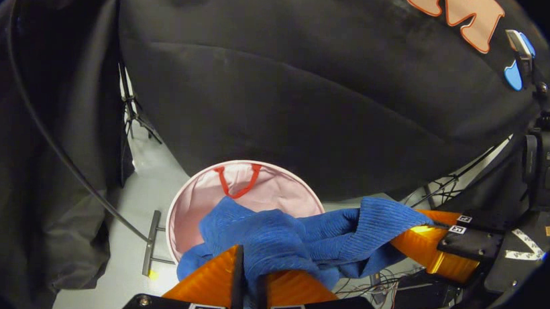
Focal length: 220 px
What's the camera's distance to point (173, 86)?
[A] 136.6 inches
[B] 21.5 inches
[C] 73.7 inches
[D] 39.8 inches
[B]

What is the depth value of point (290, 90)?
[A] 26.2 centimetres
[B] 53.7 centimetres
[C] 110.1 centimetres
[B]

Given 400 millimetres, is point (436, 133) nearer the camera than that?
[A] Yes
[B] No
[B]

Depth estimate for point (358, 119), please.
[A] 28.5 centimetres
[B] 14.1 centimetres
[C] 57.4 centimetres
[C]

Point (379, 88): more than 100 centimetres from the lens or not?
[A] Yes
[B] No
[B]

